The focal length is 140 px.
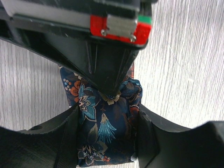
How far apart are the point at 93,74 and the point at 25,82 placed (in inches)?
3.71

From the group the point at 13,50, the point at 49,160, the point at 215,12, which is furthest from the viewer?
the point at 215,12

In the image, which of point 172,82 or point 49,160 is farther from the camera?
point 172,82

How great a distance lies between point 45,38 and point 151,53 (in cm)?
11.6

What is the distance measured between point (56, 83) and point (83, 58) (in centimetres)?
7.8

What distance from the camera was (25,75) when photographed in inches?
5.71

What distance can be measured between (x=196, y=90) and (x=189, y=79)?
0.02 meters

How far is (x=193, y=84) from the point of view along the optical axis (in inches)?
6.81

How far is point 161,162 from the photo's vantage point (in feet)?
0.23

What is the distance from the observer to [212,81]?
0.18m

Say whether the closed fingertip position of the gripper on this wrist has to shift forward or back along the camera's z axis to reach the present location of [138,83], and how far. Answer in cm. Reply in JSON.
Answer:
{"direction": "back", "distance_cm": 2.3}

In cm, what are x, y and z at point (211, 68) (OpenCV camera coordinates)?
(12.5, -2.0, 17.2)

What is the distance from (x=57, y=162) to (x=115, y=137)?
0.05 metres

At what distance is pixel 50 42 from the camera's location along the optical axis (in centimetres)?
8.1

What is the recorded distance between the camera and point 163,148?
6.3 centimetres

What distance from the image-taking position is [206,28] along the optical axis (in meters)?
0.16

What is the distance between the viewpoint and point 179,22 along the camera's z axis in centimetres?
15.6

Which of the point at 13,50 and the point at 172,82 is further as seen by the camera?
the point at 172,82

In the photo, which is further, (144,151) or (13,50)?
(13,50)

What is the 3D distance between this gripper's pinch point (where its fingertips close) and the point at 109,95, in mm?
35

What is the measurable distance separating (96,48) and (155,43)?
0.341ft

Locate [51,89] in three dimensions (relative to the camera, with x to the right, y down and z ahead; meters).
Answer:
(-0.067, 0.005, 0.151)

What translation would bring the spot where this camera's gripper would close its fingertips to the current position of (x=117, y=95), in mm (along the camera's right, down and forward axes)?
(8, -9, -33)

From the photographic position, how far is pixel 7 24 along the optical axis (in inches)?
2.62

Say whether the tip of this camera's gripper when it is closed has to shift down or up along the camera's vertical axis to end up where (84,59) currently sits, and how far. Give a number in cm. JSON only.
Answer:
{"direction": "up", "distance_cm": 3.4}

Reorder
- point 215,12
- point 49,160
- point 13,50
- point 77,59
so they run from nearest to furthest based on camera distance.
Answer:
point 49,160 → point 77,59 → point 13,50 → point 215,12

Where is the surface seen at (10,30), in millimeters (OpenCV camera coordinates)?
(-51, -27, 68)
